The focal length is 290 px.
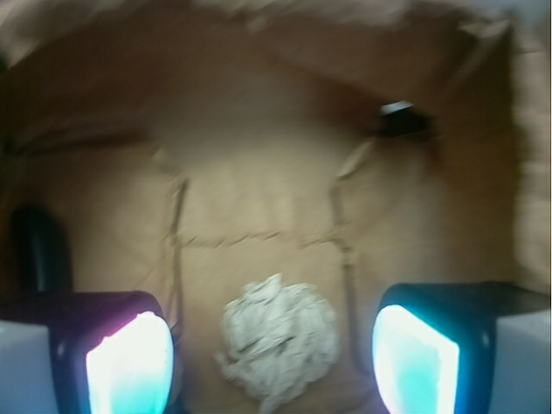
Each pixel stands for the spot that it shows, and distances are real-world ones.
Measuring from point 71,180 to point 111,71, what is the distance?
0.071m

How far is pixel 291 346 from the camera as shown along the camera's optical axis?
13.0cm

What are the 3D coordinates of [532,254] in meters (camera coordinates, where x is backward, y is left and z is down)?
(-0.087, -0.091, 0.015)

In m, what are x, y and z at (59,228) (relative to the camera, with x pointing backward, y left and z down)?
(-0.148, 0.109, 0.010)

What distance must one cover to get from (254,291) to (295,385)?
4.8 cm

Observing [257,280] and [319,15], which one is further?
[257,280]

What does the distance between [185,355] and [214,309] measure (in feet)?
0.092

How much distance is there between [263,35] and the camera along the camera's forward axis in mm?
120

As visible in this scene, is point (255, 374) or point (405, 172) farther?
point (405, 172)

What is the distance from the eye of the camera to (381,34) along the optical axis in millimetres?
109

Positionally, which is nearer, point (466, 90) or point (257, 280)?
point (466, 90)

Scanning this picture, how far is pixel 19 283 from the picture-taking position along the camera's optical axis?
130mm

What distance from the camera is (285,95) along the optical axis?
0.171m

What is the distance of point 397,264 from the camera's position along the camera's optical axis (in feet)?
0.577

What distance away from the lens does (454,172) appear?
0.157m

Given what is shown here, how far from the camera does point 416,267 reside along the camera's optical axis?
177 mm

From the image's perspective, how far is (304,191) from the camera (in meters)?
0.179

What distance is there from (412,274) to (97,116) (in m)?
0.211

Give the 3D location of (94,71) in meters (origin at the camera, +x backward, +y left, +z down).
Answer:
(-0.121, 0.075, -0.063)

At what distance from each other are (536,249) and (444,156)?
0.090 meters

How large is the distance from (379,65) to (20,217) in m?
0.189
